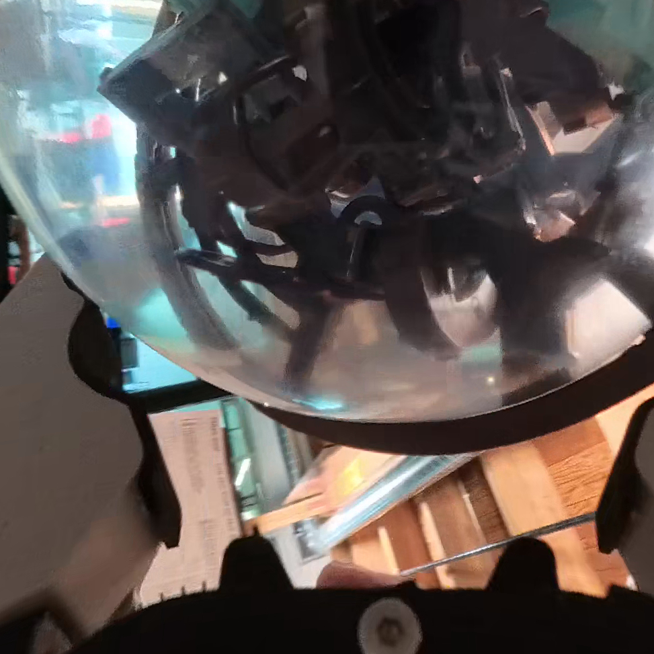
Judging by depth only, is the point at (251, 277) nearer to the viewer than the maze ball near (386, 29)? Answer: nope
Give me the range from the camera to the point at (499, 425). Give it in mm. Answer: 92 mm or so.
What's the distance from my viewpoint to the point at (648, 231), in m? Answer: I'd estimate 0.068 m.
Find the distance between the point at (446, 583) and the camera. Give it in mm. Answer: Depth: 4788 mm.
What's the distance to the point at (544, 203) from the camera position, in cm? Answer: I'd say 6.7 cm.
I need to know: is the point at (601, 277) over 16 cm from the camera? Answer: nope
